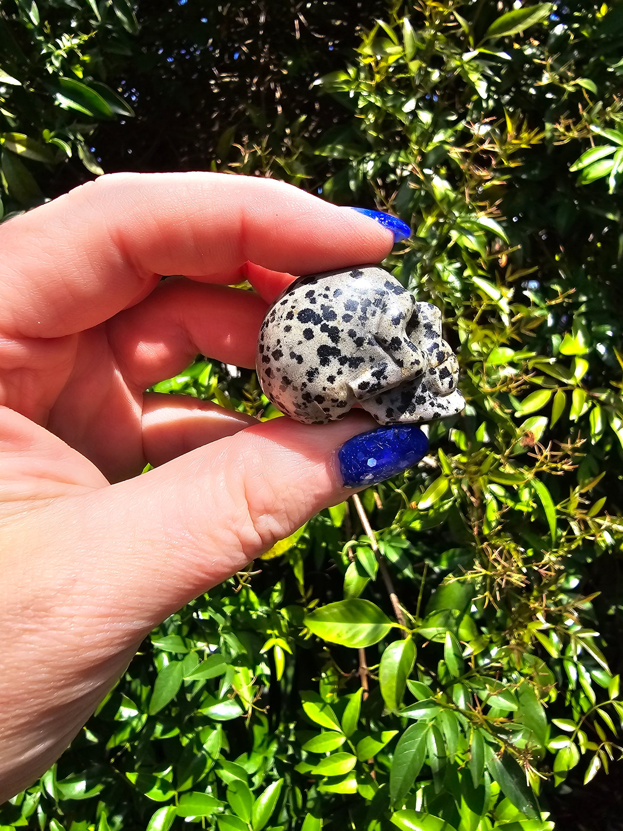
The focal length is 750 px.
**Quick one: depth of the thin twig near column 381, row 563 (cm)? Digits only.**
22.5

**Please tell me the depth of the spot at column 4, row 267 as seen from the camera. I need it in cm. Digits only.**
18.1

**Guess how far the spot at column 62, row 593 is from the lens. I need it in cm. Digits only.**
15.0

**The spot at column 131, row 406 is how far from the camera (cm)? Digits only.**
22.2

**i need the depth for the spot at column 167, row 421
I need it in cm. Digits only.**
22.1

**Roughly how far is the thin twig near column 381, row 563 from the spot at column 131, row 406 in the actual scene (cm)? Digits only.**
8.8

